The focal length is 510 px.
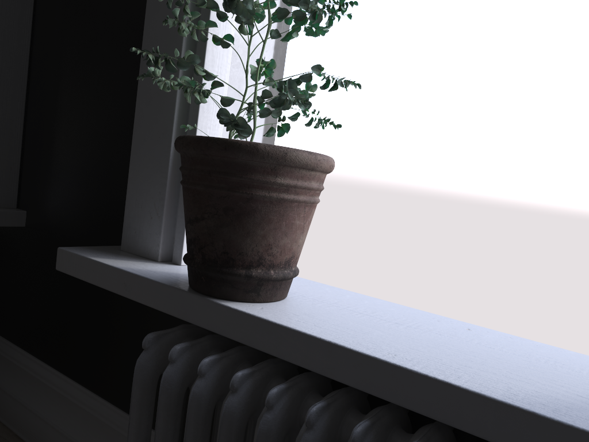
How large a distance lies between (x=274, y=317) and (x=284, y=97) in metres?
0.44

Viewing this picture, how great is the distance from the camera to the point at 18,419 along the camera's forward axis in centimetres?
210

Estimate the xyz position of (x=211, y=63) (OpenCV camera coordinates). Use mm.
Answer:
(-226, -461, 1398)

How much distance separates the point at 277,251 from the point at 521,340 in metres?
0.57

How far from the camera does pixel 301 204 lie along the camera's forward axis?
111 cm

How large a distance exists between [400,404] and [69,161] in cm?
162

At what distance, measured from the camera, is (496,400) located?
0.75m

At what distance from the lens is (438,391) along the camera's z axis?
80cm

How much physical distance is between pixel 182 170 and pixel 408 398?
66 cm

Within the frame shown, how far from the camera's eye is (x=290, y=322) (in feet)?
3.31

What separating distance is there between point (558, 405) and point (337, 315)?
0.47 m

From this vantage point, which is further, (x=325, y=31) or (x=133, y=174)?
(x=133, y=174)

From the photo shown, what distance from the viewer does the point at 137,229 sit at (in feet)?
4.90

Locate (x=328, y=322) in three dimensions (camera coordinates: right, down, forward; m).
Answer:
(0.07, 0.19, 1.05)

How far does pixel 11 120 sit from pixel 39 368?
3.37ft

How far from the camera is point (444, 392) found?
2.62 feet

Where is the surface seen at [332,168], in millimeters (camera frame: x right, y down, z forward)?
(85, -141, 1154)

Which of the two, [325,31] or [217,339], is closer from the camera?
[217,339]

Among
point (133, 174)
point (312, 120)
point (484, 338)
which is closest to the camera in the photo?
point (484, 338)

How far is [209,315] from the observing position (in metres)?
1.10

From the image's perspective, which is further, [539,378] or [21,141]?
[21,141]

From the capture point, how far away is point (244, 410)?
96 centimetres

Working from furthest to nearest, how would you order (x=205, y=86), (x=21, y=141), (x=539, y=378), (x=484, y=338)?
(x=21, y=141), (x=205, y=86), (x=484, y=338), (x=539, y=378)
